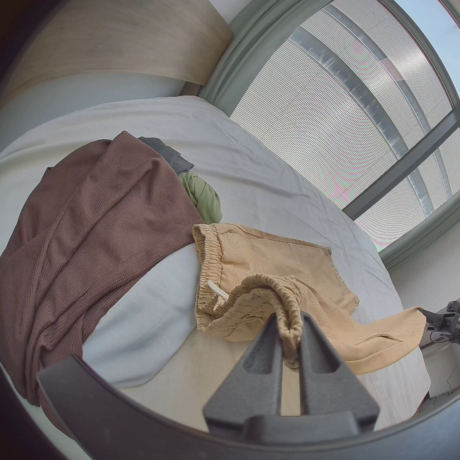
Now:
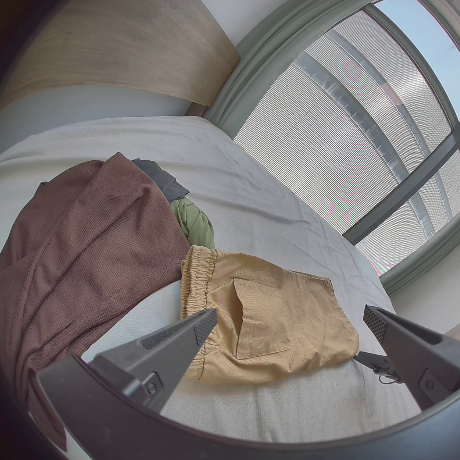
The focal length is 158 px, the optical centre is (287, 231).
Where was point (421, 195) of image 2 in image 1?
[421, 172]
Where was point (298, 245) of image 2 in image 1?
[300, 217]
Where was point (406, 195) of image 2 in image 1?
[405, 172]
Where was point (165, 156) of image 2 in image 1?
[165, 135]
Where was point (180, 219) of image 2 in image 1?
[188, 190]
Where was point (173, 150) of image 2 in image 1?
[173, 129]
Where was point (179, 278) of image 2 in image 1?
[192, 242]
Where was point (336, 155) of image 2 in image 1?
[335, 130]
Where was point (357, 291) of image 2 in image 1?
[356, 263]
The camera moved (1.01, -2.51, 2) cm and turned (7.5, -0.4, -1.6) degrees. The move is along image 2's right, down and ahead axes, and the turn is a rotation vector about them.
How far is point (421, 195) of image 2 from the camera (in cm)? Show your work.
Match in image 1: (421, 172)
Lens distortion: too large to triangulate
Estimated depth: about 120.4 cm
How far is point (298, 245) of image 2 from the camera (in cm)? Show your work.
Match in image 1: (300, 217)
Lens distortion: small
With the camera's turn undone = (300, 217) rotated by (-7.5, 0.4, 1.6) degrees = (301, 238)
Parallax in y = 238 - 245 = -7 px, too small to triangulate
Estimated depth: about 58.8 cm
